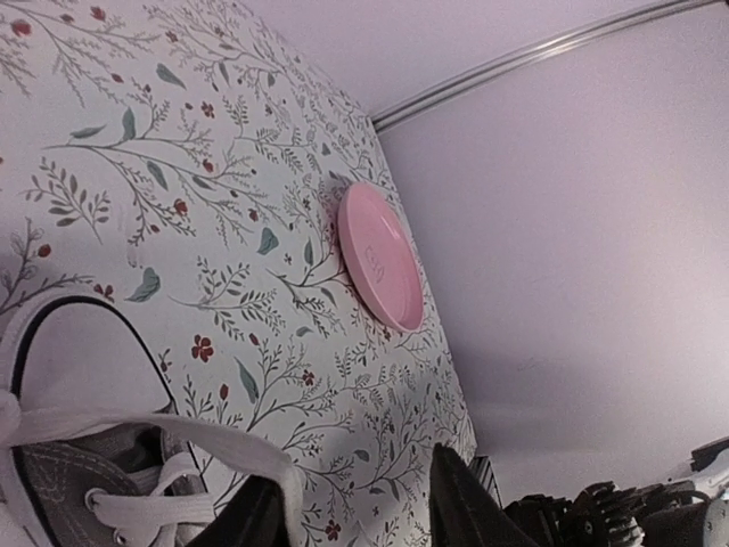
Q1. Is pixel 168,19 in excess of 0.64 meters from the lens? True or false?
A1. False.

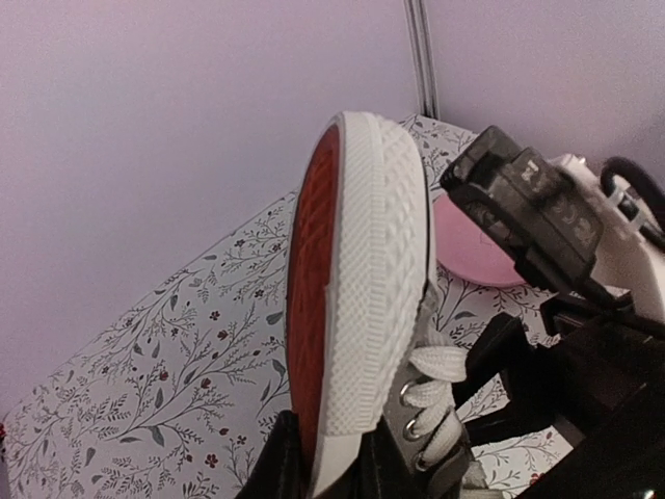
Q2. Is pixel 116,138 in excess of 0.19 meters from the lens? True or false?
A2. True.

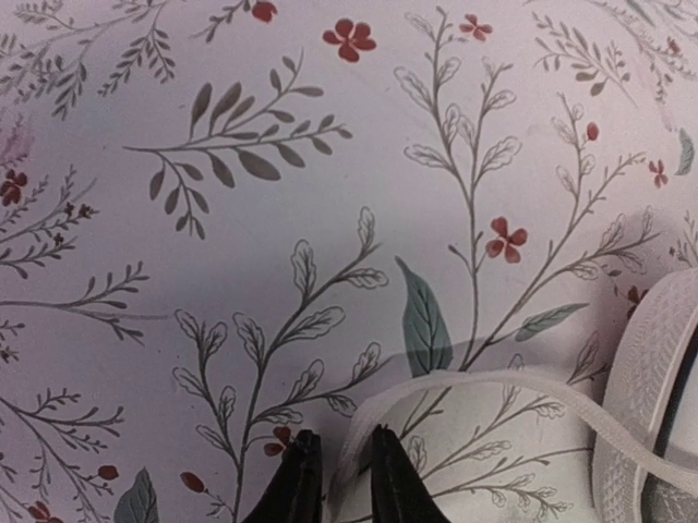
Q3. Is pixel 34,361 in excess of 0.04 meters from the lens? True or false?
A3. True.

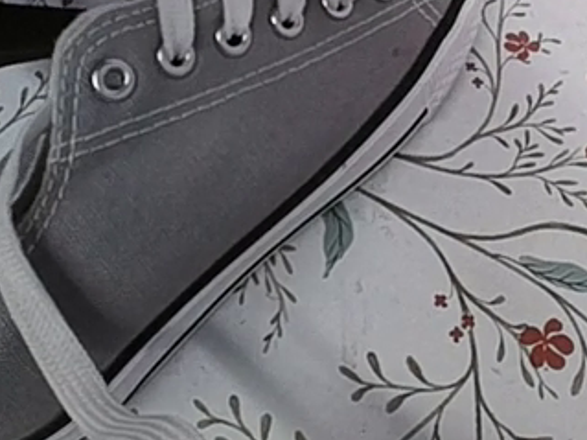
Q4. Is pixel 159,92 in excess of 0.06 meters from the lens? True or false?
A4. True.

